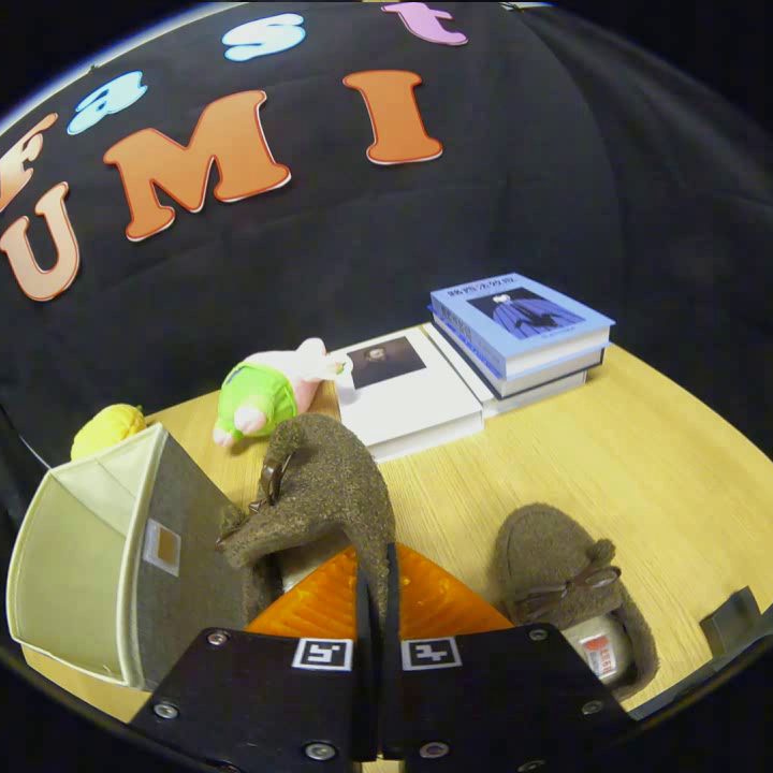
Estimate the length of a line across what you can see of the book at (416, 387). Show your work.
Physical span: about 16.0 cm
Edge pixels: (341, 412), (457, 375)
Apparent span = sqrt((457 - 341)^2 + (412 - 375)^2) = 122 px
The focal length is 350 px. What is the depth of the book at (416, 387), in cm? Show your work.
Depth = focal length * physical span / apparent span = 350 * 16.0 / 122 = 45.9 cm
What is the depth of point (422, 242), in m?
0.671
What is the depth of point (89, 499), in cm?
27.6
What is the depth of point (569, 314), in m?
0.390
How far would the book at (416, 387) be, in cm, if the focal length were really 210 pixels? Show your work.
Depth = focal length * physical span / apparent span = 210 * 16.0 / 122 = 27.5 cm
